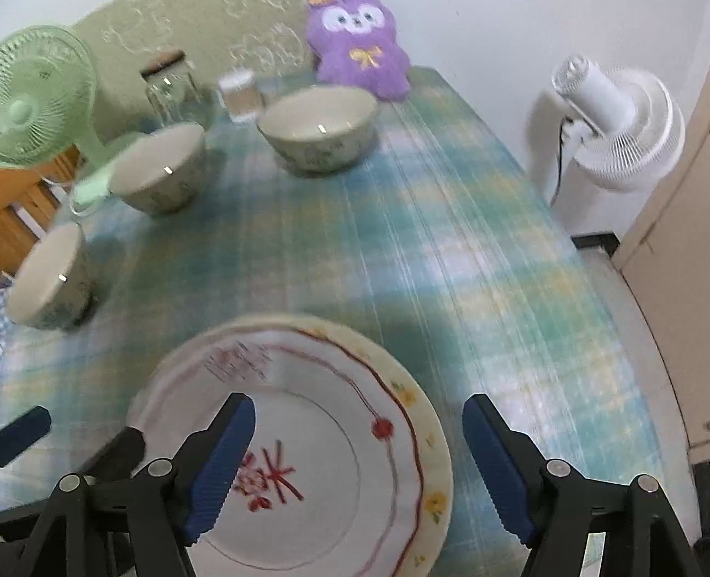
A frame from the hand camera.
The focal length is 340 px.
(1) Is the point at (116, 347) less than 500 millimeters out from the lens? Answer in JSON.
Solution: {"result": true}
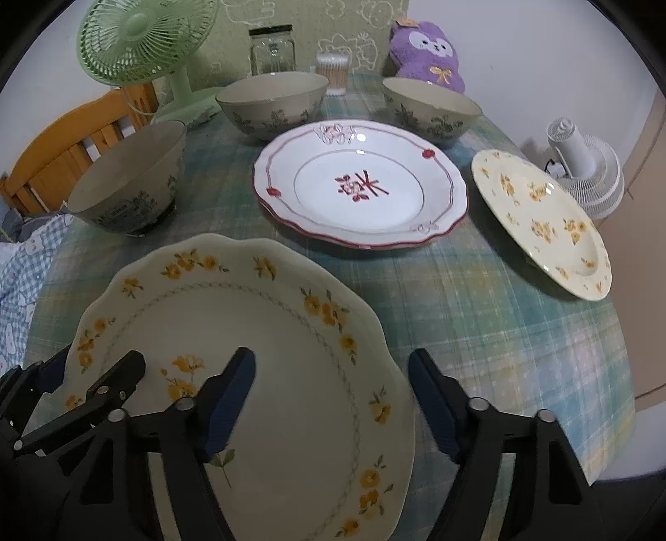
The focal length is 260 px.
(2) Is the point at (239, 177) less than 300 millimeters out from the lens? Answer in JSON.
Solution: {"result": true}
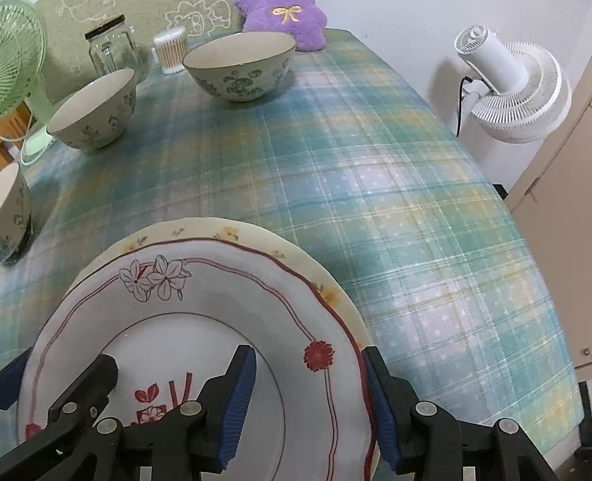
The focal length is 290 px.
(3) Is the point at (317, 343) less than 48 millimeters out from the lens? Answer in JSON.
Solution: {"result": false}
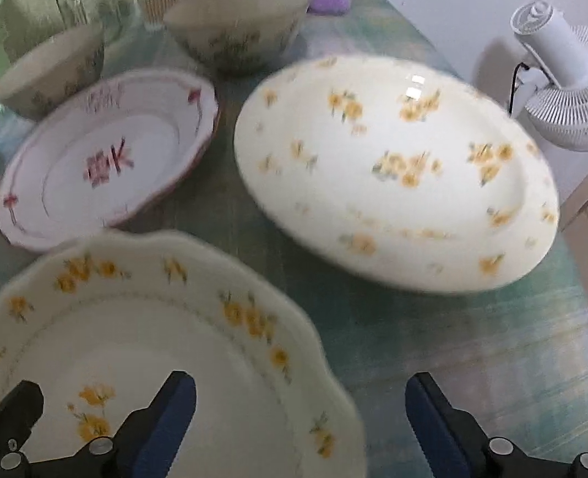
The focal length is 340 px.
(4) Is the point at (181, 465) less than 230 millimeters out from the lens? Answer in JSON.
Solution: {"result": true}
